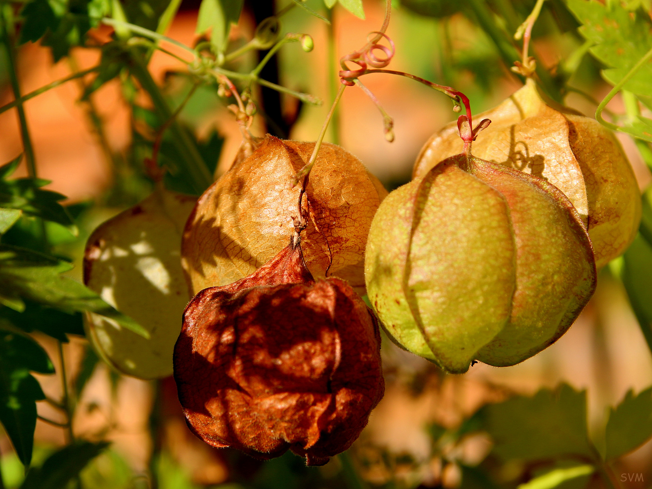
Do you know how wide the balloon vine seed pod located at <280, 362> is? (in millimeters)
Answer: about 25 mm
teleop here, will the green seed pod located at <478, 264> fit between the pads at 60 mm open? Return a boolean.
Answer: true
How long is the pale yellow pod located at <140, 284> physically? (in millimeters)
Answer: about 30 mm
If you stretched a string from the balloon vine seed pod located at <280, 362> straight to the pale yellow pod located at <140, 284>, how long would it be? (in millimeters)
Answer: about 42 mm
